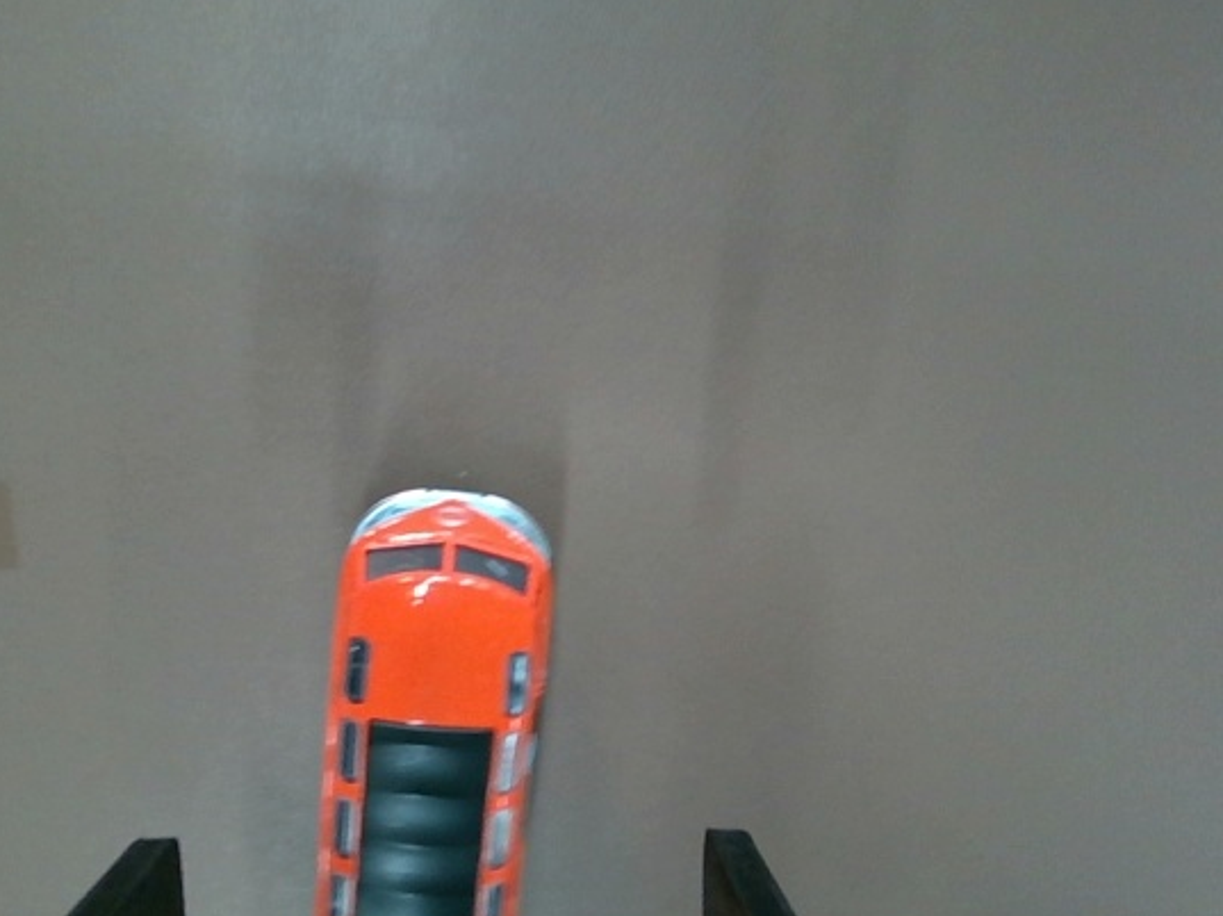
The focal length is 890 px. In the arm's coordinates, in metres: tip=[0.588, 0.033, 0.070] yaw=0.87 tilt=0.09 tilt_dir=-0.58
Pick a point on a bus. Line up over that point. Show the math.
Bus: at (431, 759)
Going straight down, the gripper lands at: (454, 784)
Error right in the image ≈ -0.005 m
Error up in the image ≈ 0.006 m
Image right, in the arm's axes = (cos(yaw), sin(yaw)) = (cos(0.87), sin(0.87)) = (0.645, 0.764)
Image up, in the arm's axes = (-sin(yaw), cos(yaw)) = (-0.764, 0.645)
Move = error right × image right + error up × image up = -0.005 × (0.645, 0.764) + 0.006 × (-0.764, 0.645) = (-0.008, 0.000) m
New position = tip + move = (0.588, 0.033) + (-0.008, 0.000) = (0.580, 0.033) m
Distance to move = √((-0.008)² + 0.000²) = 0.008 m
Lined up to begin with (within 0.02 m)? 0.008 < 0.02, so yes
